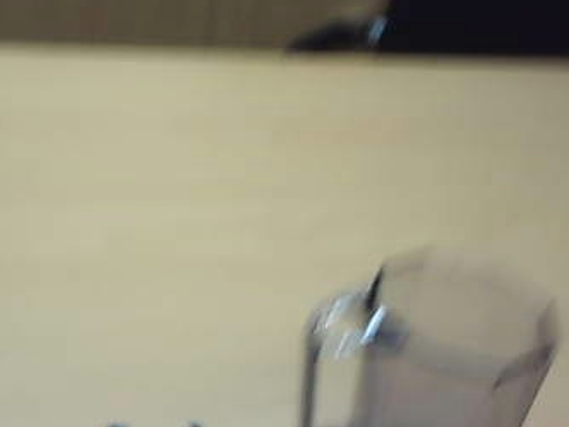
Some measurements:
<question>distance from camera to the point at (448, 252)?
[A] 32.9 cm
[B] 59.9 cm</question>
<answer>[B] 59.9 cm</answer>
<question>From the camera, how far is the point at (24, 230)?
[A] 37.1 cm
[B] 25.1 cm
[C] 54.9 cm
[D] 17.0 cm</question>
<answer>[C] 54.9 cm</answer>
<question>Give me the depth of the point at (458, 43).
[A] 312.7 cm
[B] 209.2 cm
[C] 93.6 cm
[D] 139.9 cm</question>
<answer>[D] 139.9 cm</answer>
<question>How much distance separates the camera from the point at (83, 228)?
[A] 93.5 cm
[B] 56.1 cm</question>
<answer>[B] 56.1 cm</answer>
